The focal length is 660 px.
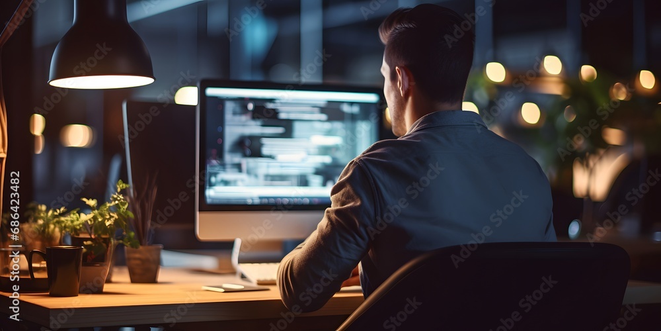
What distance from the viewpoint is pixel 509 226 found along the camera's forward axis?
48.8 inches

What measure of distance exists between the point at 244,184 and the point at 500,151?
90cm

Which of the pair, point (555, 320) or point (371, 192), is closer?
point (555, 320)

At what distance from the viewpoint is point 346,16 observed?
6.35 metres

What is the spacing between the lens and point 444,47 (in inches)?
54.6

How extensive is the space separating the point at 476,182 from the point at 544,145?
9.49ft

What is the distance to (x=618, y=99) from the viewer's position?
3.77 metres

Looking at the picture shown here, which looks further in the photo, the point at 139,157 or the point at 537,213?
the point at 139,157

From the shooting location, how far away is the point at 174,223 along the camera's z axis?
2148 millimetres

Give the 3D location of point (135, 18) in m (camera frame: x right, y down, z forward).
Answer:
(-2.04, -1.53, 6.91)

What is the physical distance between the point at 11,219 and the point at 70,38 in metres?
0.48

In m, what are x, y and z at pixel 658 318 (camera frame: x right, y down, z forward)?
(1.06, 0.49, 2.12)

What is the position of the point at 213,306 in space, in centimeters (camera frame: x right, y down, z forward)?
(-24, 29, 138)

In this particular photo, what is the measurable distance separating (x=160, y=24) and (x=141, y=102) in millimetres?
5279

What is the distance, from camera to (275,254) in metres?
2.07

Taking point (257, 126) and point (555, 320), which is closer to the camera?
point (555, 320)

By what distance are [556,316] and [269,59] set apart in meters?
6.12

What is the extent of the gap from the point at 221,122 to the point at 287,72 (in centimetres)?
480

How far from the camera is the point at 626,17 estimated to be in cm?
487

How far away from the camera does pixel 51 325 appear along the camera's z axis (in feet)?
4.02

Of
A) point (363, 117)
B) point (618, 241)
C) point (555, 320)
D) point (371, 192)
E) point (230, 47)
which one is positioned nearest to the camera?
point (555, 320)

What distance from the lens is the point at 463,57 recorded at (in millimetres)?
1404

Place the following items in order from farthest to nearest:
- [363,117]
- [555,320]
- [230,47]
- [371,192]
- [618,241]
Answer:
1. [230,47]
2. [618,241]
3. [363,117]
4. [371,192]
5. [555,320]
